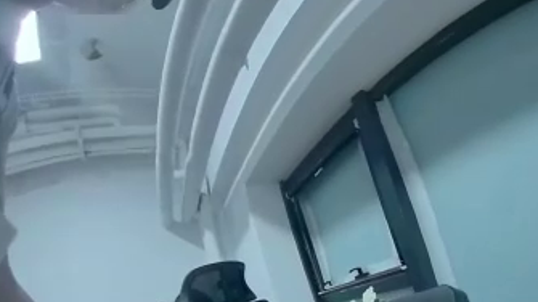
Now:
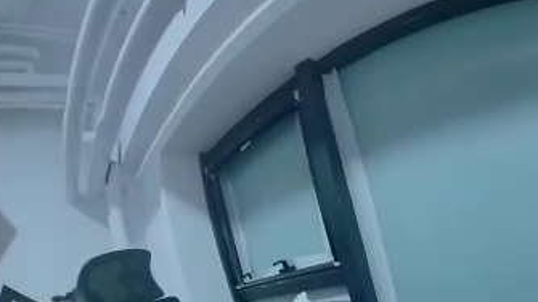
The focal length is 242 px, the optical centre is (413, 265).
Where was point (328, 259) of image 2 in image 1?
[396, 264]
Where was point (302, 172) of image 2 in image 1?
[368, 189]
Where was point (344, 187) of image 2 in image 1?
[405, 198]
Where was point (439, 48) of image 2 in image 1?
[473, 60]
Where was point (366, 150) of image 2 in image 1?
[423, 163]
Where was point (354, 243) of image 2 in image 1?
[417, 248]
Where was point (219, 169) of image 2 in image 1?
[298, 193]
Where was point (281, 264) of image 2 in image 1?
[357, 271]
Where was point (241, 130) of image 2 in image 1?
[313, 158]
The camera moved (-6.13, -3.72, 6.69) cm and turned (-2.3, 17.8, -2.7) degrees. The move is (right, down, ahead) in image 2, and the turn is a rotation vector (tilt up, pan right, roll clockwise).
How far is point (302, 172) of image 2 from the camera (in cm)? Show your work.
Match in image 1: (368, 189)
Lens distortion: too large to triangulate
Depth by eye ≈ 99.0 cm
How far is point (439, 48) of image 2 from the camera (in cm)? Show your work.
Match in image 1: (473, 60)
Lens distortion: too large to triangulate
Depth by eye ≈ 69.6 cm
